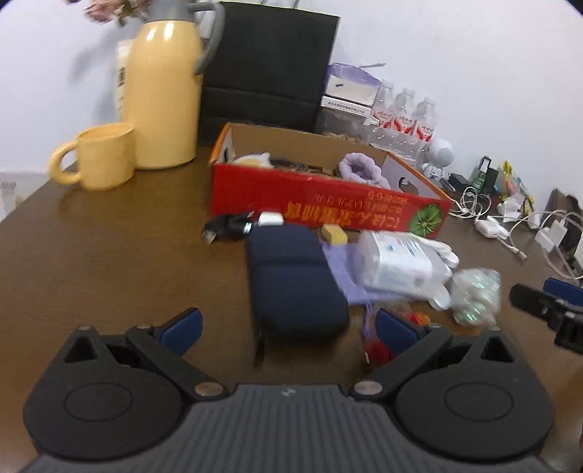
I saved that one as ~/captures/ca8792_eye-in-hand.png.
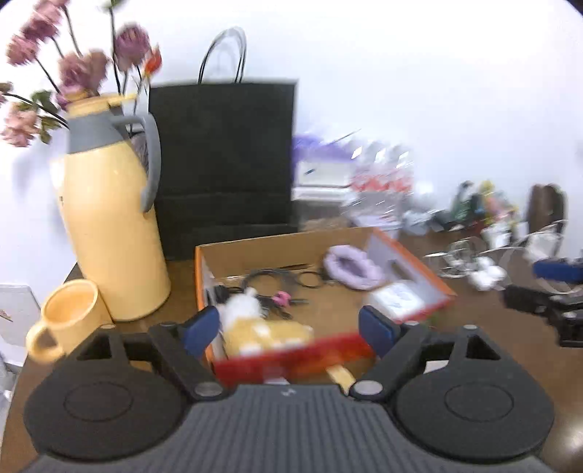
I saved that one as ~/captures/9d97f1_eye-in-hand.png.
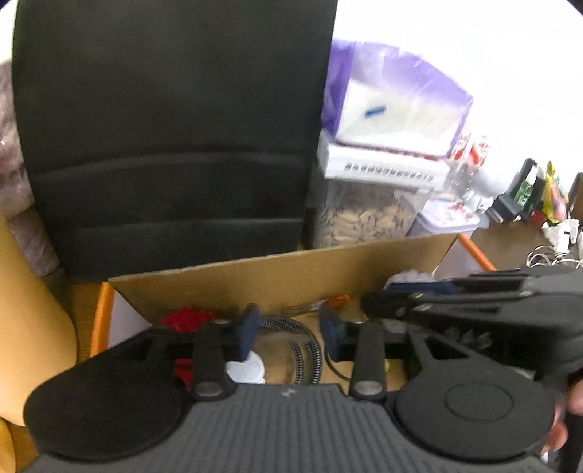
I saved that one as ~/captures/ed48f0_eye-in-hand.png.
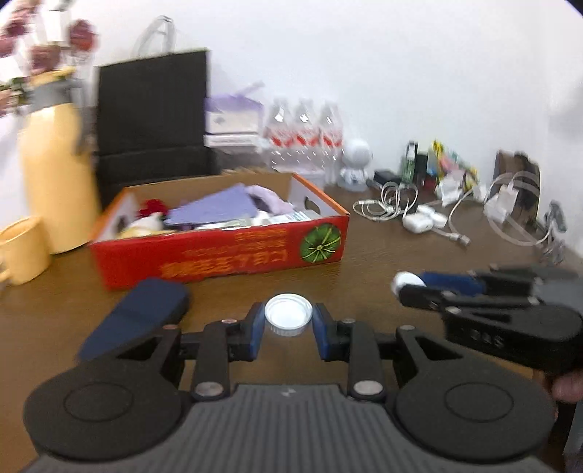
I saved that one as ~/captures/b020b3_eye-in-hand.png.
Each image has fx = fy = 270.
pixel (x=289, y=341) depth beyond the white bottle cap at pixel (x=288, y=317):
97 millimetres
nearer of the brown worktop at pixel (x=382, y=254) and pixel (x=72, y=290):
Pixel (x=72, y=290)
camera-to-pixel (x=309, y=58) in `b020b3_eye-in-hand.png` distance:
540 millimetres
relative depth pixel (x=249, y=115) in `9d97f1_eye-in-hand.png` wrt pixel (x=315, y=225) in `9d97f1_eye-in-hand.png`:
-106 millimetres
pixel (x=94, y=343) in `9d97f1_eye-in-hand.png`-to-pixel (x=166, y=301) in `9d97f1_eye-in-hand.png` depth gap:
313 millimetres
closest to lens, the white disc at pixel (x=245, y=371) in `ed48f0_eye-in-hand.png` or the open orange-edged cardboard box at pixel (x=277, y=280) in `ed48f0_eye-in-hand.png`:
The white disc
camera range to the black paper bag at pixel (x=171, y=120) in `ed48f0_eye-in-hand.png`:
160 millimetres
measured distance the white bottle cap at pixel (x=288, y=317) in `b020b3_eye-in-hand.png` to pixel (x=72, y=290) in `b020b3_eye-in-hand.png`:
316 millimetres
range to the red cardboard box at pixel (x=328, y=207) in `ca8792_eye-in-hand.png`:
313 millimetres
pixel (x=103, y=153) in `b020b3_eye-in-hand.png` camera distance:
437 millimetres
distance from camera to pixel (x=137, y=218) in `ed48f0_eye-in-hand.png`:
199 millimetres
